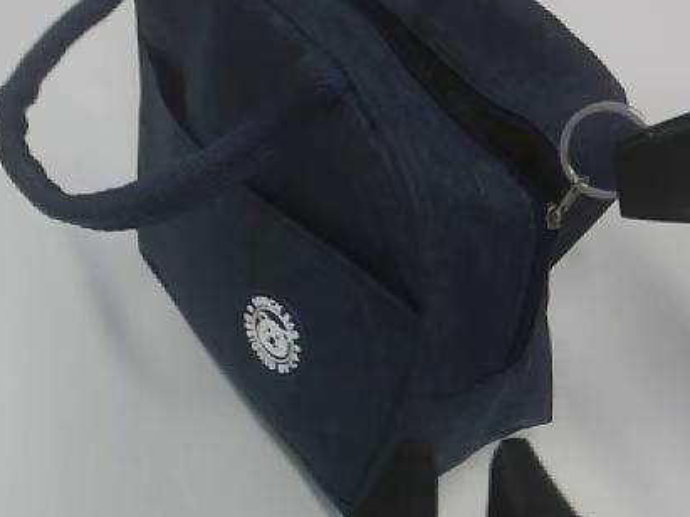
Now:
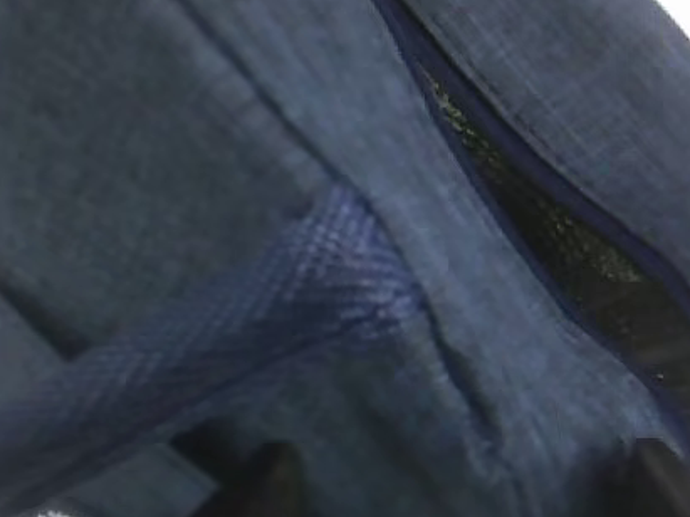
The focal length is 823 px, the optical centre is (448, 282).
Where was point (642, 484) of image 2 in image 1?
on the gripper
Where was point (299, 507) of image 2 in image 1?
on the gripper
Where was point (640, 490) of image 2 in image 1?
on the gripper
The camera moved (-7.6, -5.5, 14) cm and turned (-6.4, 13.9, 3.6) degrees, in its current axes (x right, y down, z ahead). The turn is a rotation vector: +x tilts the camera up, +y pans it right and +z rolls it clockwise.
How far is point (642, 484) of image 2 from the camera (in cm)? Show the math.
In image 1: it moves with the camera, so can't triangulate
Estimated depth ≈ 10.4 cm
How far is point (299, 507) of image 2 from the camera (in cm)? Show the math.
In image 1: it moves with the camera, so can't triangulate
Estimated depth ≈ 11.0 cm
